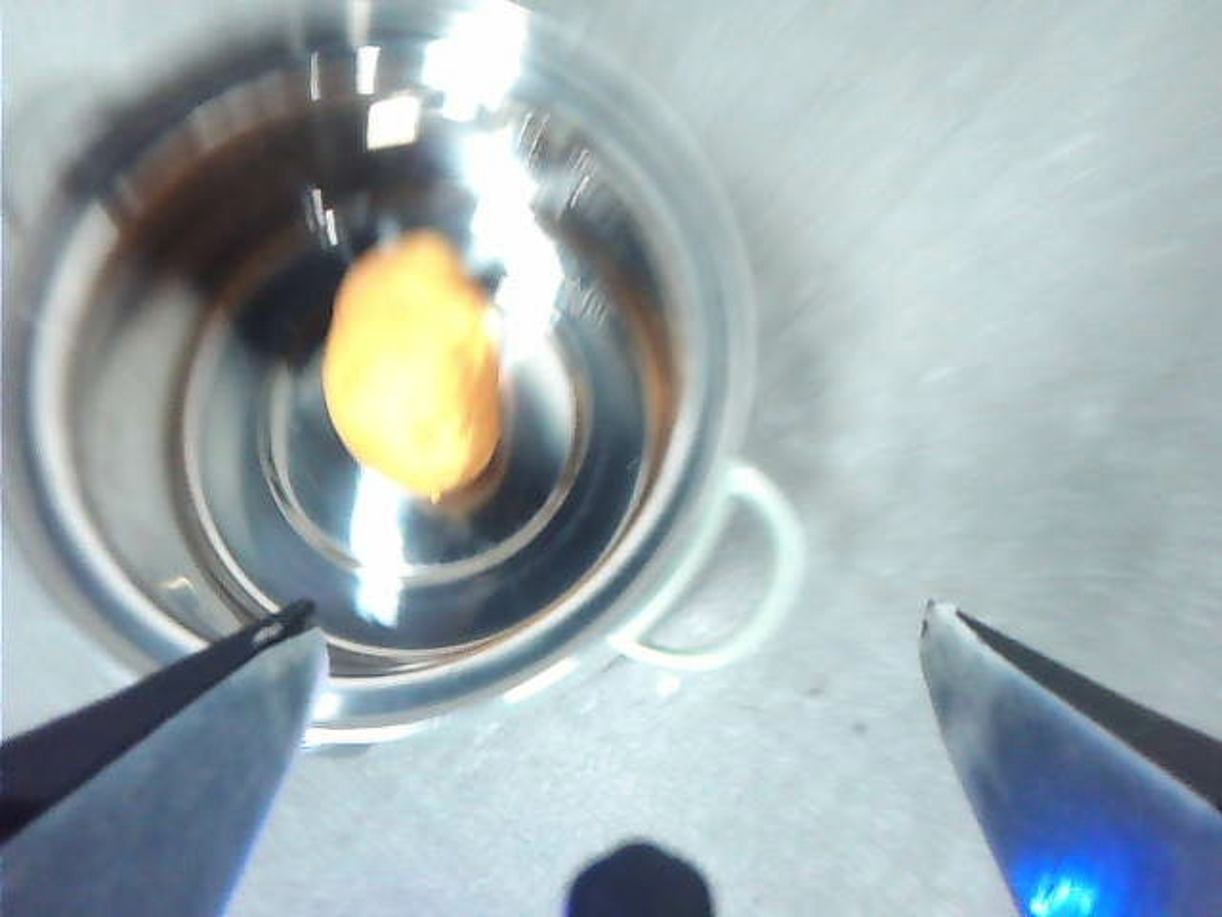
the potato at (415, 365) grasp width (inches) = 2.5
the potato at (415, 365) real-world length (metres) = 0.098
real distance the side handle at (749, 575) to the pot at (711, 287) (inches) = 6.2
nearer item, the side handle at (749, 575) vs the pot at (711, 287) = pot
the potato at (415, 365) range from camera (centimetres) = 29.8
